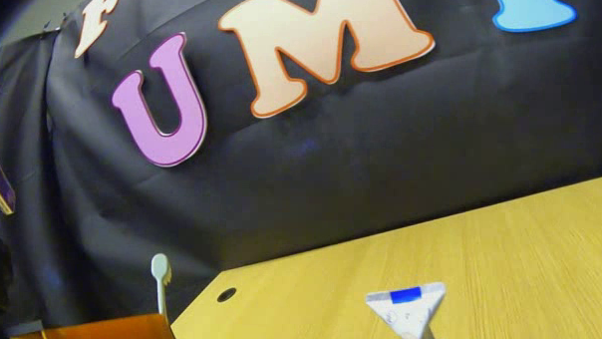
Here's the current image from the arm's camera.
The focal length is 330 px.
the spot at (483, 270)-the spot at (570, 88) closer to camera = The spot at (483, 270).
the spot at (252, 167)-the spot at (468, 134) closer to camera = The spot at (468, 134).
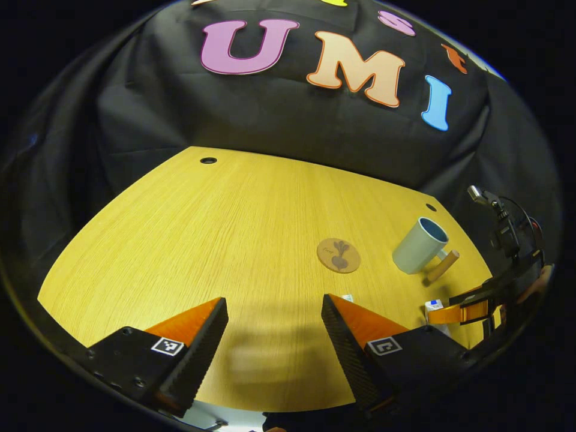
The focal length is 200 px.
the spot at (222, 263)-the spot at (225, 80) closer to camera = The spot at (222, 263).
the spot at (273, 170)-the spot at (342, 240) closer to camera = The spot at (342, 240).
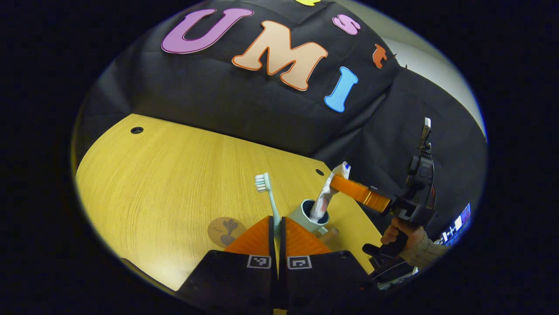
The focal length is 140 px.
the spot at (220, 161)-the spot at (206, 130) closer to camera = The spot at (220, 161).
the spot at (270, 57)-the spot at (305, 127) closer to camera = The spot at (270, 57).
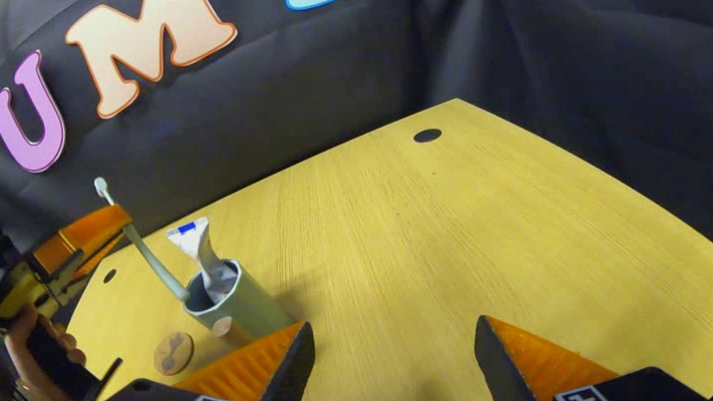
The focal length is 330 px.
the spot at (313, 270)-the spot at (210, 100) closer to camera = The spot at (313, 270).
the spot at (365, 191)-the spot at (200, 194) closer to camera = The spot at (365, 191).
